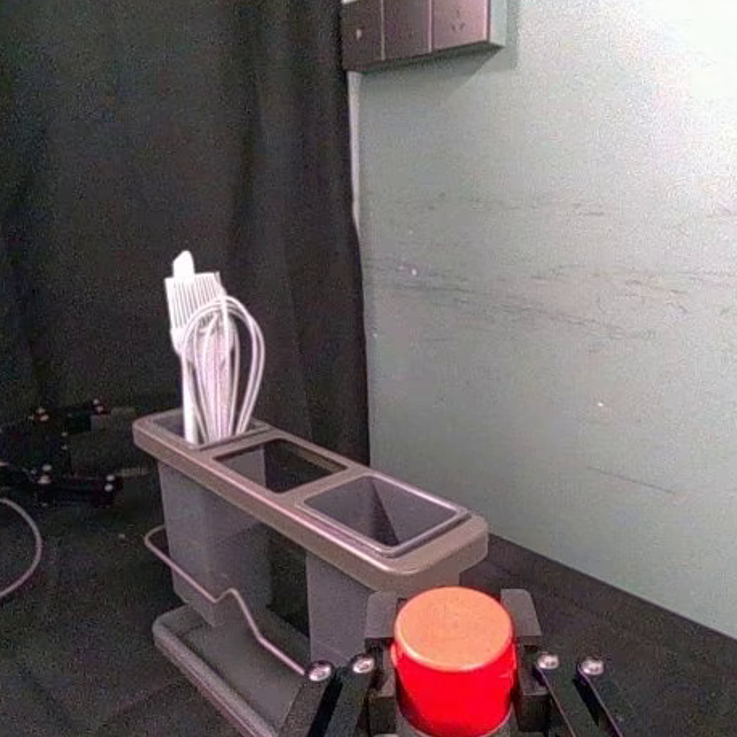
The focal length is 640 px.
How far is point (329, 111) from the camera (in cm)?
92.7
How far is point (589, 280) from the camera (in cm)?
77.5
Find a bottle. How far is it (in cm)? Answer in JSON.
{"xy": [454, 660], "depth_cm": 12.2}
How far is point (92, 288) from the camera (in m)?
0.87
